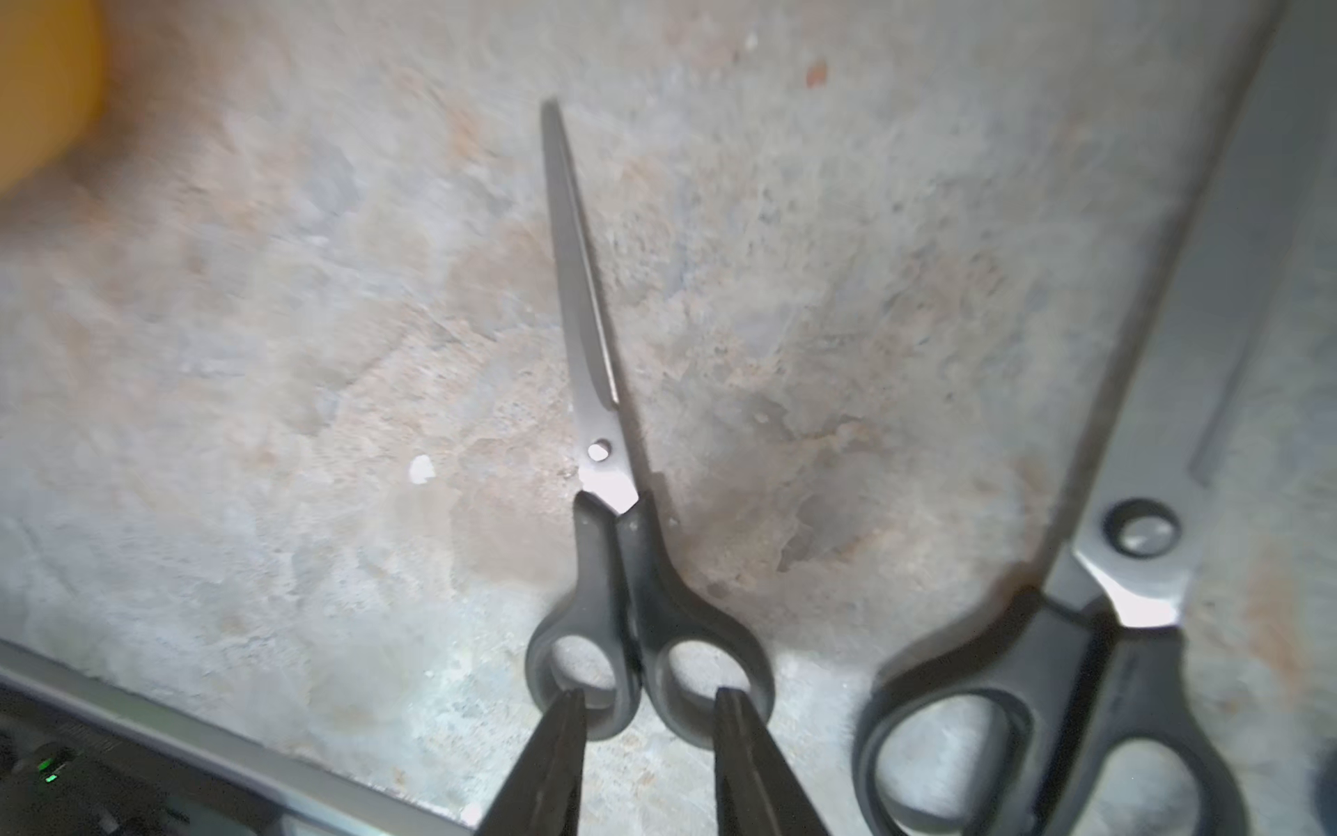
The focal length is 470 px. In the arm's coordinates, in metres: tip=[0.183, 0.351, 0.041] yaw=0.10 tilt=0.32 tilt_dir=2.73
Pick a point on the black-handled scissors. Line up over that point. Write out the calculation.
Black-handled scissors: pixel (634, 607)
Where the gripper would land: (676, 638)
Gap right in the image: about -0.011 m
Gap up in the image: about 0.005 m
Image right, in the arm's axes = (cos(yaw), sin(yaw)) = (cos(0.10), sin(0.10)) = (0.995, 0.100)
Image up, in the arm's axes = (-sin(yaw), cos(yaw)) = (-0.100, 0.995)
Move = gap right * image right + gap up * image up = -0.011 * (0.995, 0.100) + 0.005 * (-0.100, 0.995) = (-0.011, 0.004) m
Target = tip + move = (0.183, 0.351) + (-0.011, 0.004) = (0.172, 0.355) m
Distance to move = sqrt((-0.011)^2 + 0.004^2) = 0.012 m
Lined up already (within 0.02 m)? 0.012 < 0.02, so yes
